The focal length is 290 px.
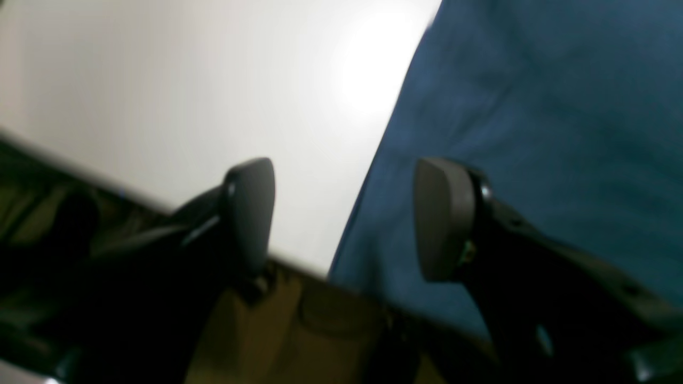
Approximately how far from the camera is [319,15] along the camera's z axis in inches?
7.12

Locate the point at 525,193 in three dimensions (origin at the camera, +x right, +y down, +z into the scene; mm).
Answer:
(109, -1, 178)

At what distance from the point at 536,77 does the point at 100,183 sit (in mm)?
280

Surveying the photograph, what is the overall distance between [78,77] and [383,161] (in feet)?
0.655

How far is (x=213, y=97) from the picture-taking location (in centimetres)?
17.9

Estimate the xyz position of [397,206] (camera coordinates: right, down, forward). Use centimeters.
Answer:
(3.0, 0.7, 17.4)

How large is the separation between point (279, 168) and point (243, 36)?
0.087 meters

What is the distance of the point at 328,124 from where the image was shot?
0.177m

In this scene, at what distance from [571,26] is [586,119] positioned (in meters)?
0.062

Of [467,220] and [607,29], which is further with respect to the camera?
[607,29]

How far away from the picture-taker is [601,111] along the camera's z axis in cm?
18.4

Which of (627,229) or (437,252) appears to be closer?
(437,252)

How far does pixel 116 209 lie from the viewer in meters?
0.173

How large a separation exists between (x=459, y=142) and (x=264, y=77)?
0.127m

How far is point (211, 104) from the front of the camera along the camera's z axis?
0.178 metres

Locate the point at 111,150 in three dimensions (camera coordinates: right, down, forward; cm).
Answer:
(-14.5, -2.8, 17.7)

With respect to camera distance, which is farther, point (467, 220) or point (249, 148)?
point (249, 148)

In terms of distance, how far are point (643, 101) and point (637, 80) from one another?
1.5 centimetres

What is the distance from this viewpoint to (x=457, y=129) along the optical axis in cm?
17.9

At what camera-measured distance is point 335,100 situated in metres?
0.178

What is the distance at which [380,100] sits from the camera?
0.179 meters
